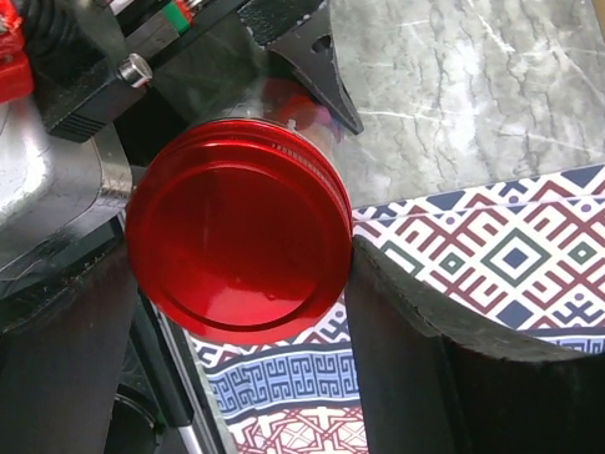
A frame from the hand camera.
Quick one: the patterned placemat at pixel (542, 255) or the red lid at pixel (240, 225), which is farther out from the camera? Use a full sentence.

Of the two, the red lid at pixel (240, 225) and the patterned placemat at pixel (542, 255), the farther is the patterned placemat.

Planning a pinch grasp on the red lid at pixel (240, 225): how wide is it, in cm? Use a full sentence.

To fit around the red lid at pixel (240, 225), the fingers should spread 6.1 centimetres.

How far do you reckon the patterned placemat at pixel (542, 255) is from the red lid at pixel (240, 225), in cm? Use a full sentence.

The patterned placemat at pixel (542, 255) and the red lid at pixel (240, 225) are 19.0 centimetres apart.

